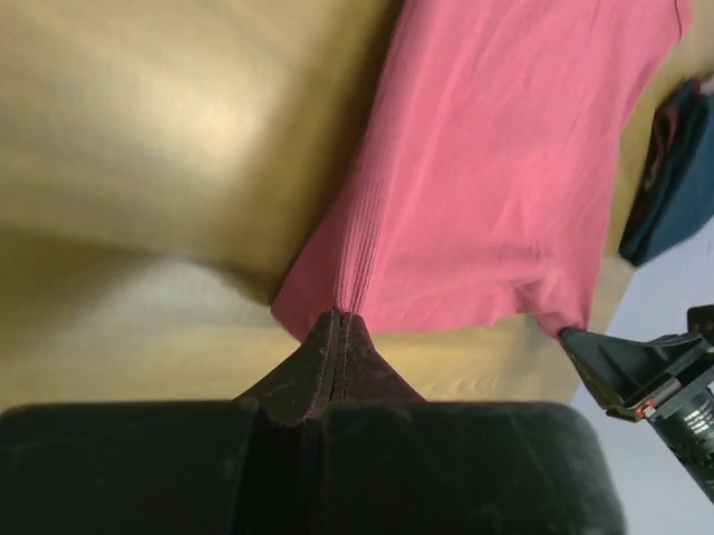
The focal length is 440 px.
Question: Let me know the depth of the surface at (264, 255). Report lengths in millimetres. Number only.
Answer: 178

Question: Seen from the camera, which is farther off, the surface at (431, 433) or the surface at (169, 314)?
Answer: surface at (169, 314)

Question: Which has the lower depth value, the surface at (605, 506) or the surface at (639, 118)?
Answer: surface at (605, 506)

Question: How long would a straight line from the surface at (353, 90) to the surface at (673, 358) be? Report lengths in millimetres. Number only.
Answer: 388

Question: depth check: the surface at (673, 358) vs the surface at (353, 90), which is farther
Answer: surface at (673, 358)

